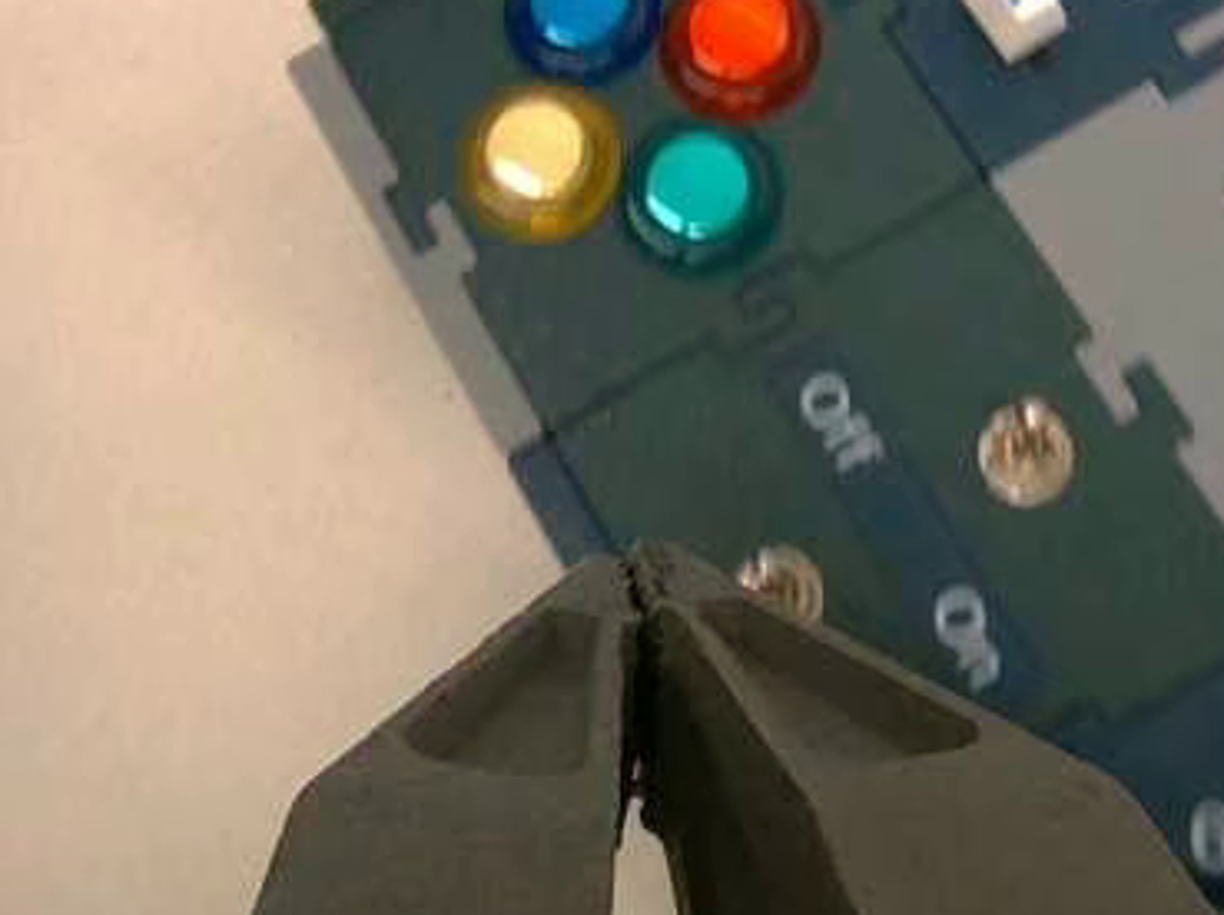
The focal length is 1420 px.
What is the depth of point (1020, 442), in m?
0.26
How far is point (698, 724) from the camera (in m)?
0.11
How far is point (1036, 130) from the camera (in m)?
0.28
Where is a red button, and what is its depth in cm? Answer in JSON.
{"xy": [748, 34], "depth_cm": 27.9}
